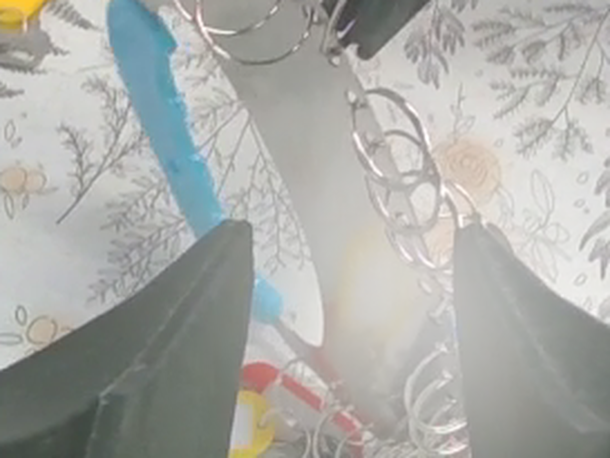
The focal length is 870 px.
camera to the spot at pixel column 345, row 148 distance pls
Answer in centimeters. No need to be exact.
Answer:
About 18 cm
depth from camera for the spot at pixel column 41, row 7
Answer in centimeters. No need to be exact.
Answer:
About 36 cm
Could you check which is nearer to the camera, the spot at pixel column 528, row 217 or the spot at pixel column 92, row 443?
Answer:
The spot at pixel column 92, row 443
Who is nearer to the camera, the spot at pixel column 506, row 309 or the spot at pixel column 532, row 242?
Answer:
The spot at pixel column 506, row 309
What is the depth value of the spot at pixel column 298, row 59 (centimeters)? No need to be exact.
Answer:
About 17 cm
